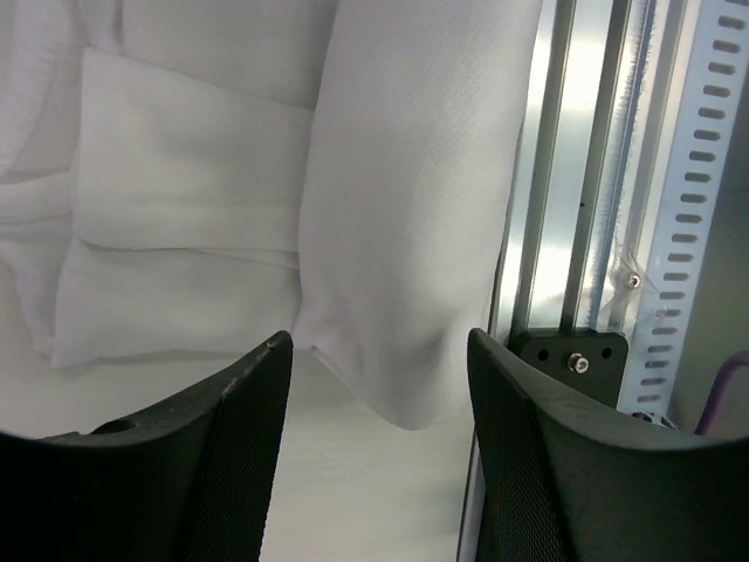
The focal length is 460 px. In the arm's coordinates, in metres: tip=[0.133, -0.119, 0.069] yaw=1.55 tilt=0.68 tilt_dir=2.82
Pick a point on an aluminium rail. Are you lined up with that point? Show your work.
Aluminium rail: at (565, 176)
Spot straight below the gripper: (367, 326)
Gap right in the picture ~ 0.113 m
Gap up in the picture ~ 0.050 m
Picture right, in the arm's axes = (cos(yaw), sin(yaw)) = (cos(1.55), sin(1.55)) = (0.021, 1.000)
Picture up, in the arm's axes = (-sin(yaw), cos(yaw)) = (-1.000, 0.021)
Move = gap right * picture right + gap up * picture up = 0.113 * (0.021, 1.000) + 0.050 * (-1.000, 0.021) = (-0.048, 0.114) m
Target = tip + move = (0.133, -0.119) + (-0.048, 0.114) = (0.085, -0.005) m
Distance to move = sqrt((-0.048)**2 + 0.114**2) = 0.124 m
Lined up (within 0.02 m)? 0.124 >= 0.02, so no
